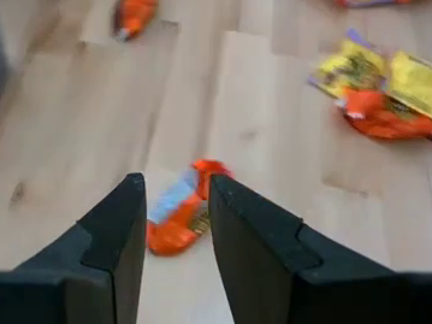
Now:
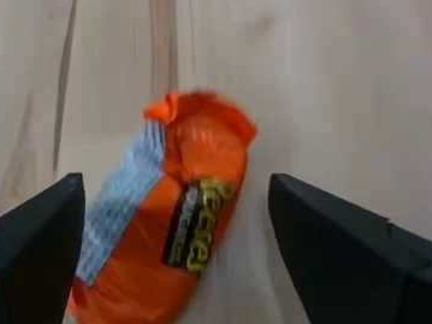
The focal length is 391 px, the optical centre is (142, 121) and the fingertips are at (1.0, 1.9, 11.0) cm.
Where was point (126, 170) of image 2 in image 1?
[179, 186]
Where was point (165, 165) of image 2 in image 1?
[196, 189]
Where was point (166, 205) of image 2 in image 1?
[194, 204]
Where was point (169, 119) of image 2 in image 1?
[202, 170]
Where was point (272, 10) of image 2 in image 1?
[257, 129]
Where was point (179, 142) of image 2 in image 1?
[204, 181]
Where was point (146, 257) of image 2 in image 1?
[181, 222]
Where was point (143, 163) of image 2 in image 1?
[186, 185]
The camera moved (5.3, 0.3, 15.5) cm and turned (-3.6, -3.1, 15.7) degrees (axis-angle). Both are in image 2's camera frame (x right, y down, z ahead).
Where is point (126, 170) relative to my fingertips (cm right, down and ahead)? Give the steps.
Same point in image 1: (179, 186)
Lens distortion: small
Without the rotation = (179, 186) rotated by (3.6, 3.1, -15.7) degrees = (213, 146)
Shift in x = 213 − 126 = 87 px
Pixels from centre = 213 − 142 = 71 px
Depth = (focal length × move right − pixels from centre × move ahead) ÷ shift = (391 × 5.3 − 71 × 15.5) ÷ 87 = (2072.3 − 1100.5) ÷ 87 = 971.8 ÷ 87 = 11.2 cm
Right of the camera = (x − centre x) × depth ÷ focal length = (126 − 142) × 11.2 ÷ 391 = -0.5 cm
Down from the camera = (y − centre y) × depth ÷ focal length = (170 − 121) × 11.2 ÷ 391 = 1.4 cm
From the fingertips = (right, down, depth) − fingertips = (-0.5, 1.4, 11.2) − (1.0, 1.9, 11.0) = (-1.5, -0.5, 0.2) cm
Would closing now pinch that exact spot? yes
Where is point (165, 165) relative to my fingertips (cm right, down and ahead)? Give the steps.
Same point in image 1: (196, 189)
Lens distortion: small
Without the rotation = (196, 189) rotated by (3.6, 3.1, -15.7) degrees = (230, 145)
Shift in x = 230 − 165 = 65 px
Pixels from centre = 230 − 142 = 88 px
Depth = (focal length × move right − pixels from centre × move ahead) ÷ shift = (391 × 5.3 − 88 × 15.5) ÷ 65 = (2072.3 − 1364) ÷ 65 = 708.3 ÷ 65 = 10.9 cm
Right of the camera = (x − centre x) × depth ÷ focal length = (165 − 142) × 10.9 ÷ 391 = 0.6 cm
Down from the camera = (y − centre y) × depth ÷ focal length = (165 − 121) × 10.9 ÷ 391 = 1.2 cm
From the fingertips = (right, down, depth) − fingertips = (0.6, 1.2, 10.9) − (1.0, 1.9, 11.0) = (-0.4, -0.7, -0.1) cm
Would closing now pinch that exact spot? yes
